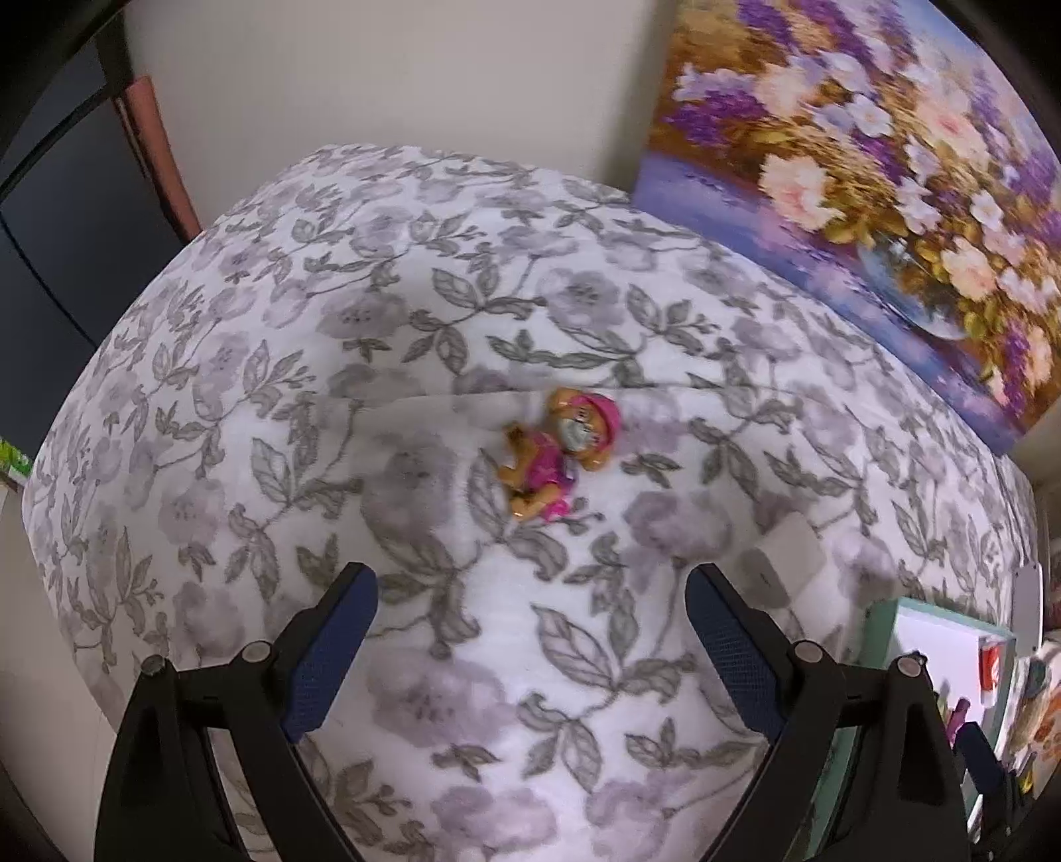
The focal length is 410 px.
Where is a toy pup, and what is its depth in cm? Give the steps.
Position in the image: (580, 429)
Endpoints: (510, 506), (596, 394)
Size in the image = √((596 − 510)² + (506 − 394)²) = 141 px
Actual size ≈ 7.4 cm
Distance = focal length × actual size ÷ size in the image = 410 × 7.4 ÷ 141 = 21.5 cm
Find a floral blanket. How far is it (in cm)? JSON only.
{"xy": [304, 399], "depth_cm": 24.0}
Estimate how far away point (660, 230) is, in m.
0.33
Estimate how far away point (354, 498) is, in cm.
21.8
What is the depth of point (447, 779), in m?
0.16
